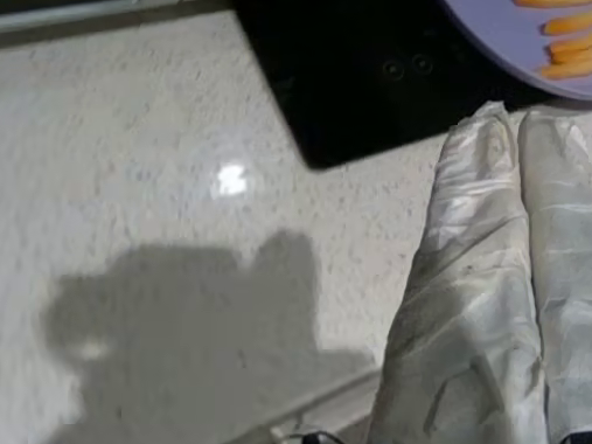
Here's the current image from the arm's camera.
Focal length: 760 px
What's the length of the vector from the surface at (320, 184) to the surface at (292, 381)? -> As the crow flies, the surface at (320, 184) to the surface at (292, 381) is 0.099 m.
Report the point-to-point distance between the surface at (188, 250) and the surface at (571, 8). -> The surface at (188, 250) and the surface at (571, 8) are 0.282 m apart.
checking depth order, the surface at (571, 8) or the surface at (188, 250) nearer the camera? -> The nearer to the camera, of the surface at (571, 8) and the surface at (188, 250), is the surface at (188, 250).
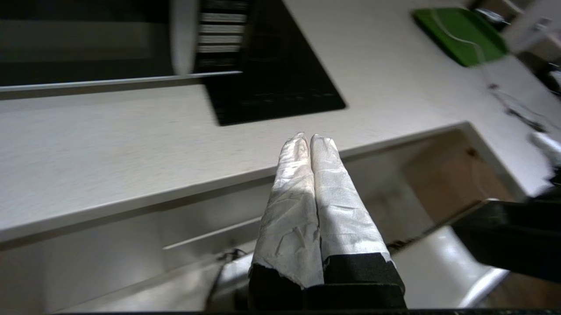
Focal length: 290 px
What's the length of the vector from the surface at (447, 124) to the surface at (472, 117)? -> As the crow flies, the surface at (447, 124) to the surface at (472, 117) is 0.127 m.
Report the point-to-point distance between the surface at (165, 130) and the surface at (18, 188). -> The surface at (165, 130) and the surface at (18, 188) are 0.211 m apart.
checking depth order, the surface at (18, 188) or the surface at (165, 130) nearer the camera? -> The nearer to the camera, of the surface at (18, 188) and the surface at (165, 130), is the surface at (18, 188).
